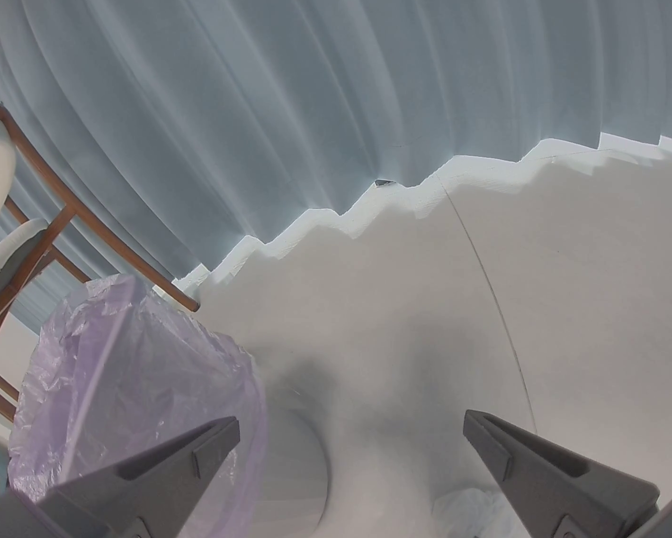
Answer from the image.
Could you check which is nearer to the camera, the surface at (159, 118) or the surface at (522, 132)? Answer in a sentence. That's the surface at (522, 132).
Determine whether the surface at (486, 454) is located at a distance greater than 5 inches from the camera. No
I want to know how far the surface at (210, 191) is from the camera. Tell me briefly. Close to 22.8 inches.
